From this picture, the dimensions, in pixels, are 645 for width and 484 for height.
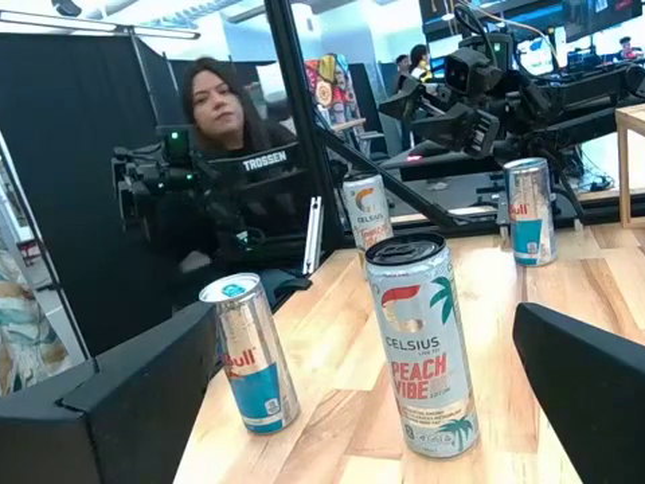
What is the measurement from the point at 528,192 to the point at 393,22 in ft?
16.068

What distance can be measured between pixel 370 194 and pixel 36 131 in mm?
1997

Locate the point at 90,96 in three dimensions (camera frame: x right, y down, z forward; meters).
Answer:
(-1.213, -0.764, 2.296)

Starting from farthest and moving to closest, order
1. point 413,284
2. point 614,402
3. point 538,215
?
point 538,215 > point 413,284 > point 614,402

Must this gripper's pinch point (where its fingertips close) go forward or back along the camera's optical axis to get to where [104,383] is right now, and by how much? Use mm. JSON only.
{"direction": "back", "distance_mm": 43}

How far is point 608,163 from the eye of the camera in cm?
72.4

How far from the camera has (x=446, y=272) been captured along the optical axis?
277 mm

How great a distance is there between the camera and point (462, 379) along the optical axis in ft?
0.986

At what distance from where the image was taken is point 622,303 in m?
0.442

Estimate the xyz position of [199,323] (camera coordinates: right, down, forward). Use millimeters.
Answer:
(-27, 18, 96)

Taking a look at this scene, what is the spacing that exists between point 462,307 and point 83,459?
1.635 feet

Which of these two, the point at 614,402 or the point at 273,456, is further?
the point at 273,456

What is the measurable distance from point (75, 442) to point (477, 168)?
3.933 feet

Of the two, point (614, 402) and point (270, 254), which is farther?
point (270, 254)

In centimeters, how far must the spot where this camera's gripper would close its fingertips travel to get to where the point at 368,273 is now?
17.6

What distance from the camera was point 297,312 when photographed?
61.6cm

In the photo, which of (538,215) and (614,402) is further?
(538,215)

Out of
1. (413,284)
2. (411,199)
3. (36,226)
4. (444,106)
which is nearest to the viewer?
(413,284)

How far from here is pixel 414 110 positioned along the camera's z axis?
2.029ft

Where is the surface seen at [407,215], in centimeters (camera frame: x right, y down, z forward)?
(16.3, -5.0, 82.9)

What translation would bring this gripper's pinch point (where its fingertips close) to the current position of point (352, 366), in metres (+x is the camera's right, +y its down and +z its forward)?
(0.020, 0.111, 0.345)

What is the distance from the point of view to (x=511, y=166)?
554mm

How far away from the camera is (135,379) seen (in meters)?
0.071

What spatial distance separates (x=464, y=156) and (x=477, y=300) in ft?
2.398

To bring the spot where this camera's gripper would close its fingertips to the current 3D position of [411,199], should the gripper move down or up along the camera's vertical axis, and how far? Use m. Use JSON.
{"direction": "up", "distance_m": 0.091}

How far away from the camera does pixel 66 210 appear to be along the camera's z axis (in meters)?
2.043

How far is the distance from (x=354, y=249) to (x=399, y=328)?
1.793 ft
